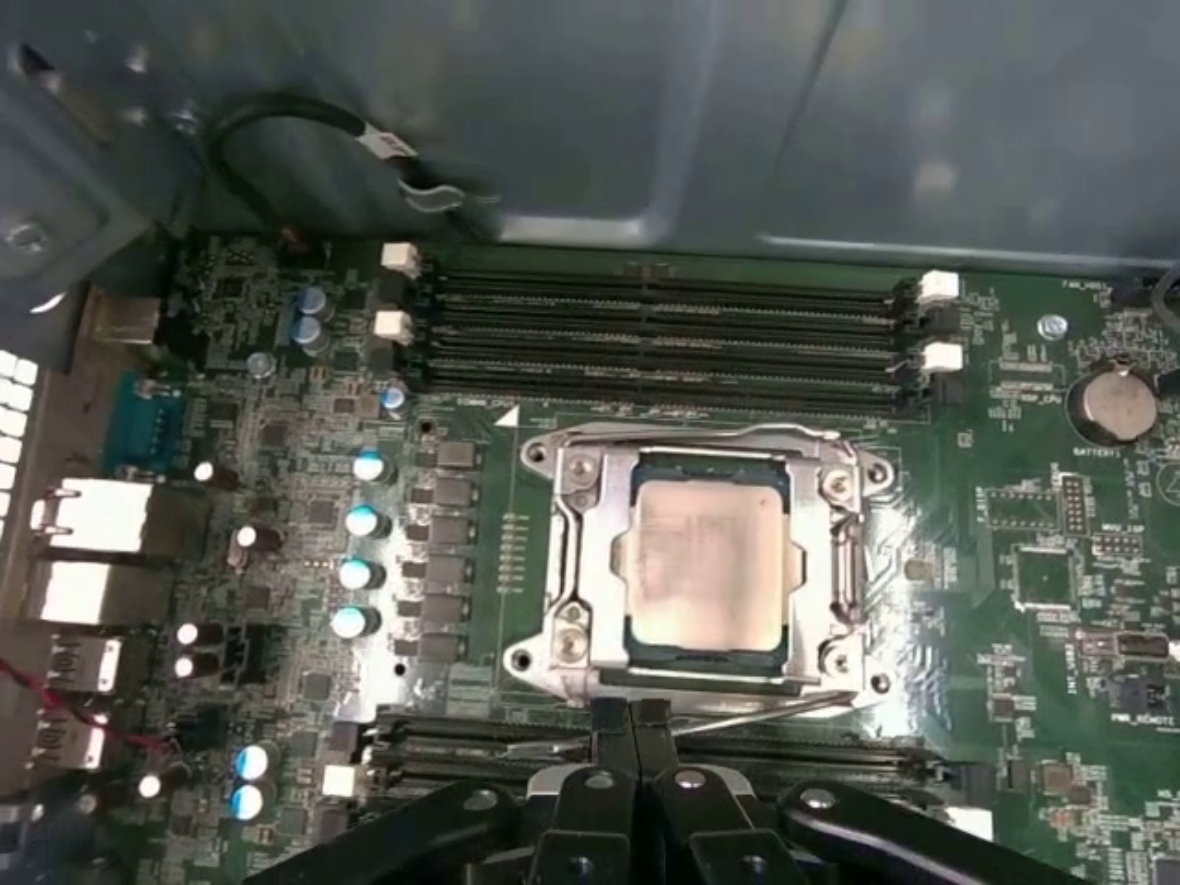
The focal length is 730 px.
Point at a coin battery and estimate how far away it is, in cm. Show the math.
Pixel: (1110, 399)
Endpoints: (1079, 432), (1150, 376)
Size in pixels = √((1150 - 1079)² + (432 - 376)²) = 90 px
Actual size ≈ 2.5 cm
Distance from the camera = focal length · actual size / size in pixels = 730 · 2.5 / 90 = 20.3 cm
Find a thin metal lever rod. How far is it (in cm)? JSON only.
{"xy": [751, 718], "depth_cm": 18.7}
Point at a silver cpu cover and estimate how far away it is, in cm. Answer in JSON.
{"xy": [576, 546], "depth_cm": 19.4}
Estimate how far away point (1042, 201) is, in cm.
18.3
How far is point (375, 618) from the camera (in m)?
0.194
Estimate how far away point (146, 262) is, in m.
0.202
